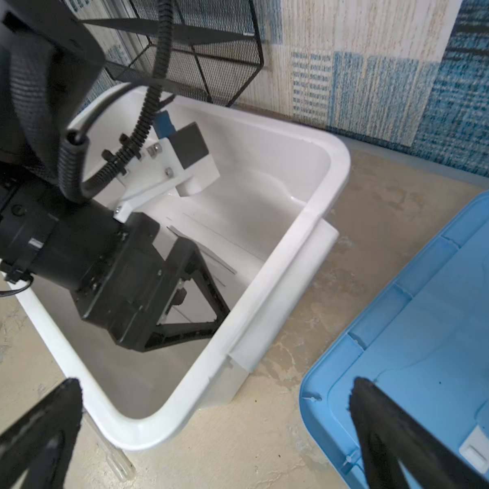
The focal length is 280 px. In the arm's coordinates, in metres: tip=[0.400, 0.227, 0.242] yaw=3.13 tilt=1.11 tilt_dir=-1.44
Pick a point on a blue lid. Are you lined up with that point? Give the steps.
Blue lid: at (458, 342)
Where the gripper would land if it went straight down: (276, 432)
Error right in the image ~ 0.179 m
Error up in the image ~ 0.063 m
Image right, in the arm's axes = (cos(yaw), sin(yaw)) = (cos(3.13), sin(3.13)) = (-1.000, 0.012)
Image up, in the arm's axes = (-sin(yaw), cos(yaw)) = (-0.012, -1.000)
Move = error right * image right + error up * image up = 0.179 * (-1.000, 0.012) + 0.063 * (-0.012, -1.000) = (-0.180, -0.061) m
Target = tip + move = (0.400, 0.227) + (-0.180, -0.061) = (0.220, 0.166) m
Length of the move = sqrt((-0.180)**2 + (-0.061)**2) = 0.190 m
Lined up (within 0.02 m)? 0.190 >= 0.02, so no
